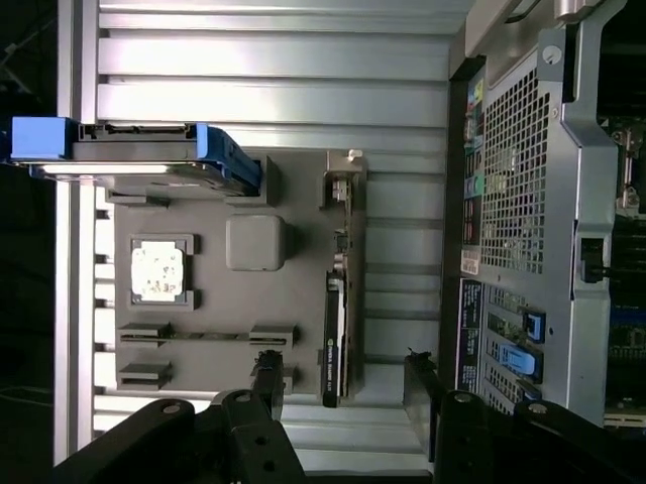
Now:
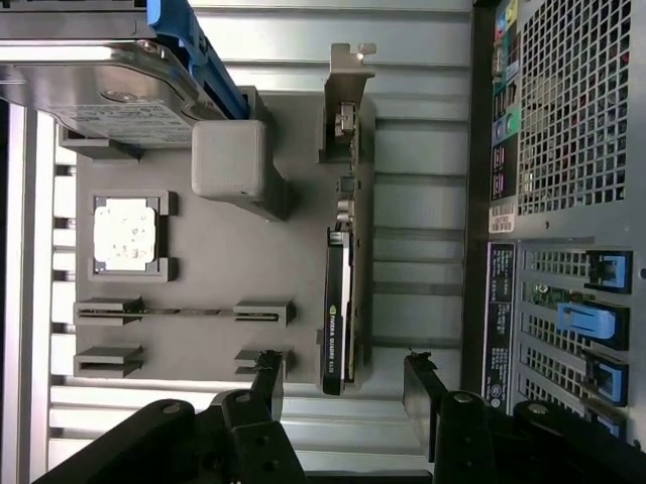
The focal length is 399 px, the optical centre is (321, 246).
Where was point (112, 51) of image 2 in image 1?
[167, 167]
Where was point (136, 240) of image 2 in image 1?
[167, 276]
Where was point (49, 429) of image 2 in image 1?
[93, 431]
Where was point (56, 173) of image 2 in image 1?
[96, 217]
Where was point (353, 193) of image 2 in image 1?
[347, 249]
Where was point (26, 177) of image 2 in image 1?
[71, 221]
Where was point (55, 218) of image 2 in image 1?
[95, 255]
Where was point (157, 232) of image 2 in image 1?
[184, 269]
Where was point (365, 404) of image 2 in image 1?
[359, 411]
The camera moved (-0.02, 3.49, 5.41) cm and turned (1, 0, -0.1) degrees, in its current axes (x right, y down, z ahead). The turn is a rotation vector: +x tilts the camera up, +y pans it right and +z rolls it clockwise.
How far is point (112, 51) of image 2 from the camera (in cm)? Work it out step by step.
Match in image 1: (167, 167)
Lens distortion: small
Without the rotation = (167, 167) rotated by (-1, 0, 0.1) degrees = (168, 174)
Disparity in y = 174 - 51 = 123 px
Pixels from centre = 174 - 246 = -72 px
Depth = (focal length * move down - pixels from centre * move ahead) / disparity = (399 * 3.49 - (-72) * 5.41) / 123 = (1392.51 - (-389.52)) / 123 = 1782.03 / 123 = 14.5 cm
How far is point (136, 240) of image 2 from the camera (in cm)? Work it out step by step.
Match in image 1: (167, 276)
Lens distortion: small
Without the rotation = (167, 276) rotated by (-1, 0, 0.1) degrees = (167, 283)
Disparity in y = 283 - 240 = 43 px
Pixels from centre = 283 - 246 = 37 px
Depth = (focal length * move down - pixels from centre * move ahead) / disparity = (399 * 3.49 - 37 * 5.41) / 43 = (1392.51 - 200.17) / 43 = 1192.34 / 43 = 27.7 cm
